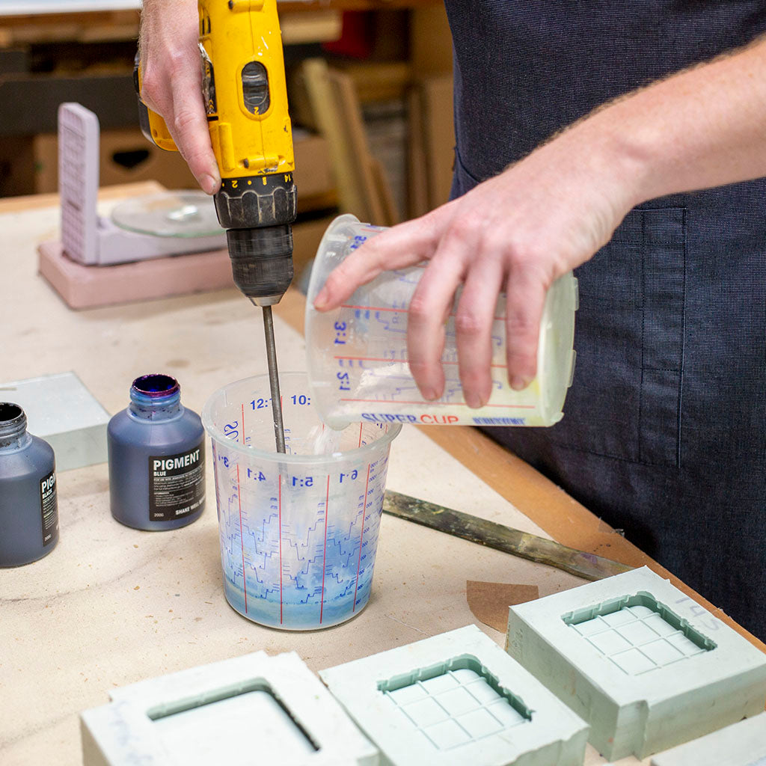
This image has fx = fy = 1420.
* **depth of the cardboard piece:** 77.6 centimeters
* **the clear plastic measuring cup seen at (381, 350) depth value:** 68.3 centimeters
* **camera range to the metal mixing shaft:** 76.6 centimeters
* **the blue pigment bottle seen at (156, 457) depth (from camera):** 79.6 centimeters
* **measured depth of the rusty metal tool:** 82.4 centimeters
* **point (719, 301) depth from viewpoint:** 86.9 centimeters
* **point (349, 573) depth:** 74.6 centimeters
